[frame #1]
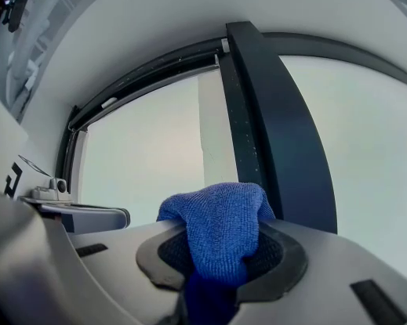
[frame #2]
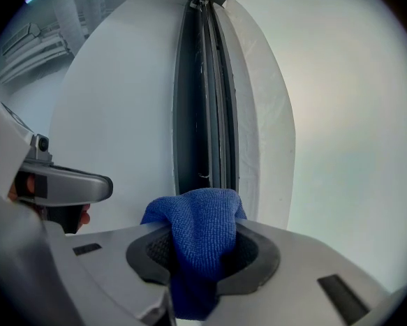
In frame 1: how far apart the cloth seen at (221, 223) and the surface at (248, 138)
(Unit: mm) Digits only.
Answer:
145
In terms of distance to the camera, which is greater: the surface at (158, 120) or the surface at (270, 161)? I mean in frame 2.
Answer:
surface at (158, 120)
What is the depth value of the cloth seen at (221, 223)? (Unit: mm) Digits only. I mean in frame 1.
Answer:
67
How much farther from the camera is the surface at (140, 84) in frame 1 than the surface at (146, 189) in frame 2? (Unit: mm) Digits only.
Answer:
146
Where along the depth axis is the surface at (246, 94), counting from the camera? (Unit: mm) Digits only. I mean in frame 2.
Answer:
146
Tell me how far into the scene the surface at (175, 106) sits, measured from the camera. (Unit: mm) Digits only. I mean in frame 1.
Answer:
350
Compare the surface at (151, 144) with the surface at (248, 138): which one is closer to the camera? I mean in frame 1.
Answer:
surface at (248, 138)
